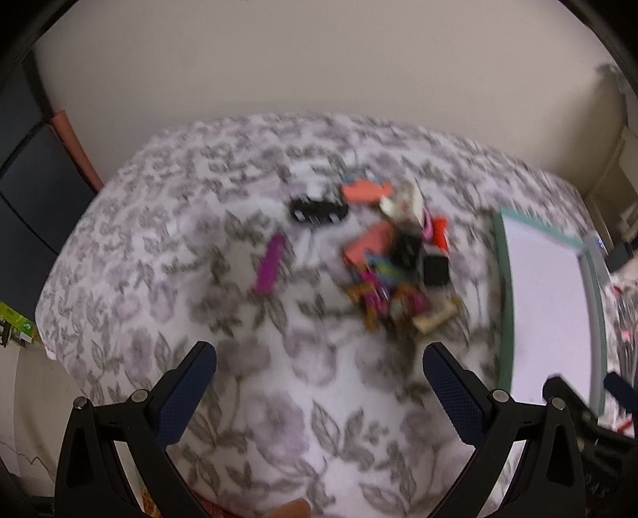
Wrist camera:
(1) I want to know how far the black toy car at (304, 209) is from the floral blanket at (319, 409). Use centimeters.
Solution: Roughly 22.8 centimeters
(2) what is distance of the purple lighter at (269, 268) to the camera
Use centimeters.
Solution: Roughly 27.9 centimeters
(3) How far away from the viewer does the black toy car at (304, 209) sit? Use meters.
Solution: Roughly 0.298 meters
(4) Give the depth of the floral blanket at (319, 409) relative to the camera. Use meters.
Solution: Roughly 0.208 meters
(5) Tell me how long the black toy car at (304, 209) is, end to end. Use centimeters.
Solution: Roughly 7.4 centimeters
